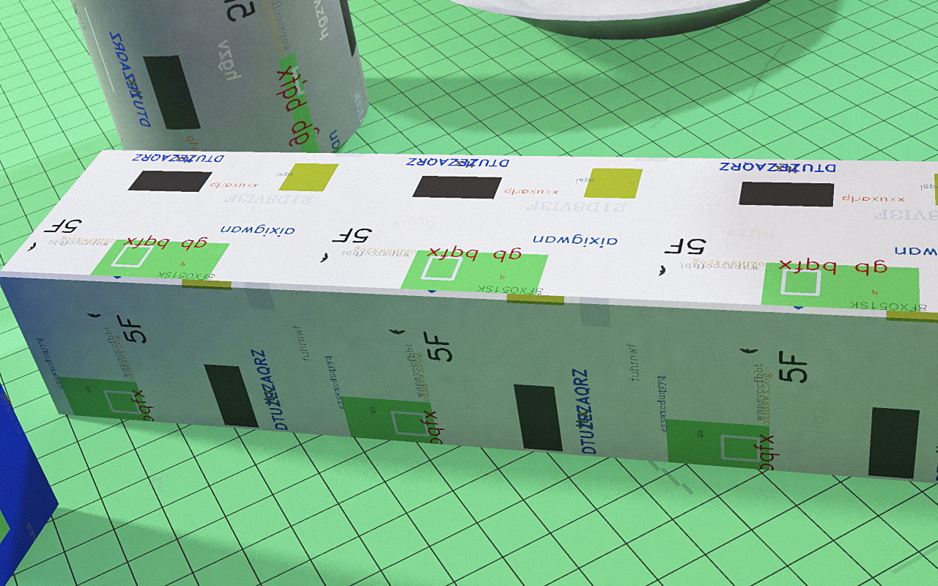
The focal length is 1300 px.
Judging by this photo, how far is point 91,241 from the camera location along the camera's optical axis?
25.9 cm

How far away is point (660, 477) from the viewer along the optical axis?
23.9cm

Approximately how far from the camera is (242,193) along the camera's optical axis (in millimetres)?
265

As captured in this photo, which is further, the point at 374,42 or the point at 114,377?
the point at 374,42

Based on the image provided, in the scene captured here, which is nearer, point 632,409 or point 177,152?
point 632,409

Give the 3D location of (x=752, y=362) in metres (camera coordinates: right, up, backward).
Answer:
(0.048, -0.012, -0.221)

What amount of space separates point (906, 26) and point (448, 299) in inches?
7.65

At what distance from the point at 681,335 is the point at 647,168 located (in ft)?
0.141

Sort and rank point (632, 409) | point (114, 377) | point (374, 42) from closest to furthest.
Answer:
point (632, 409) < point (114, 377) < point (374, 42)

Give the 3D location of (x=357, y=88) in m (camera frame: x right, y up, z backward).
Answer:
(-0.029, 0.054, -0.343)

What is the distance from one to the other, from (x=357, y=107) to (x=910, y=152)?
13.9 cm

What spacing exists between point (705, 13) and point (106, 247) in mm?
176

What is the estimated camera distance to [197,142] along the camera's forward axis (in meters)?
0.322

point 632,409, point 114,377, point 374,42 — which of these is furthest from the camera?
point 374,42

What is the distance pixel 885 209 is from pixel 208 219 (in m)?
0.128

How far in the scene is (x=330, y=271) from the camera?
239mm

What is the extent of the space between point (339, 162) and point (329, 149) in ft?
0.225

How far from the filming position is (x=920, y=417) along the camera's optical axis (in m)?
0.220

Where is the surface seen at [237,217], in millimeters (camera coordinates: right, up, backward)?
(-46, 15, -258)

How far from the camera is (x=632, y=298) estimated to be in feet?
0.722

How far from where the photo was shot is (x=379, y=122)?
1.174ft

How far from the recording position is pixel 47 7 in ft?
1.493

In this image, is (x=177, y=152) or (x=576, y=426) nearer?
(x=576, y=426)
